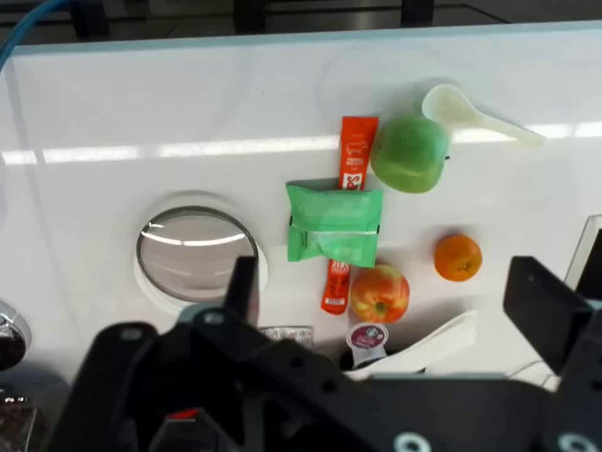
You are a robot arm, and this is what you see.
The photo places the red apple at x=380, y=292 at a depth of 540 millimeters.
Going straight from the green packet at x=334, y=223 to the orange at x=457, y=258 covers 148 millimeters.
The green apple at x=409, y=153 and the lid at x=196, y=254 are 260 millimeters apart.
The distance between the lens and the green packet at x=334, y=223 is 502 millimeters.
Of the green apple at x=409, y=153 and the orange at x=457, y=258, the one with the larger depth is the orange.
